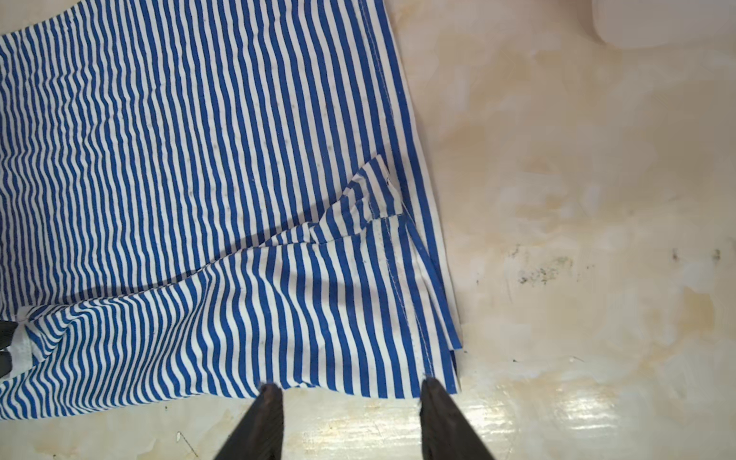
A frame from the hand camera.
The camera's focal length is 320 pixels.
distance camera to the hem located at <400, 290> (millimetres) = 189
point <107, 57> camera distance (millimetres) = 244
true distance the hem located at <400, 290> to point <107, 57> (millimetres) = 288
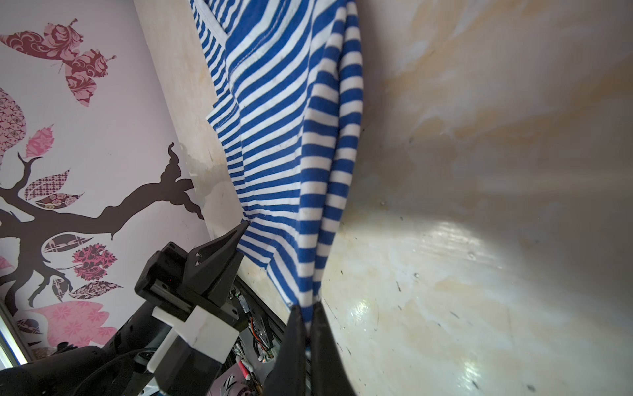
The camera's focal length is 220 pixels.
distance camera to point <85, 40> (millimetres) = 545
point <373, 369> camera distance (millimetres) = 177
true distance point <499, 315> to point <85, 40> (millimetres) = 868
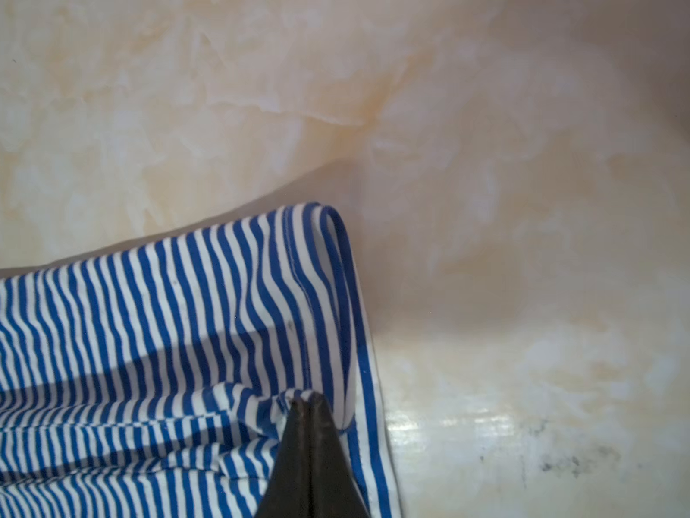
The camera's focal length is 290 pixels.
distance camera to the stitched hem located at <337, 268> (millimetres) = 119
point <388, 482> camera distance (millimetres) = 132
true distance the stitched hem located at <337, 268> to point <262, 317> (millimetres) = 41
